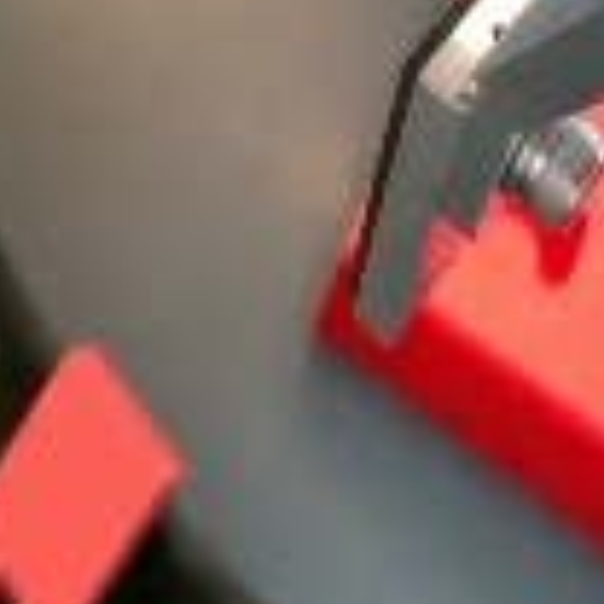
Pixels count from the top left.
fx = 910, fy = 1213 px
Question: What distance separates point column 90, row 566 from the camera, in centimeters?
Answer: ~24.6 cm.

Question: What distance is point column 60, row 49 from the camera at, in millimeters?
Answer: ~374 mm.

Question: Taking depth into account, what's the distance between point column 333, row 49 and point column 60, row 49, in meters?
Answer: ~0.120 m.

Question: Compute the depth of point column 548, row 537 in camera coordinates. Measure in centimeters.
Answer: ~34.8 cm.

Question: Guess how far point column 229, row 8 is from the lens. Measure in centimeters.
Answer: ~40.0 cm.

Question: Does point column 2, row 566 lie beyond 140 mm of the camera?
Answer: Yes.

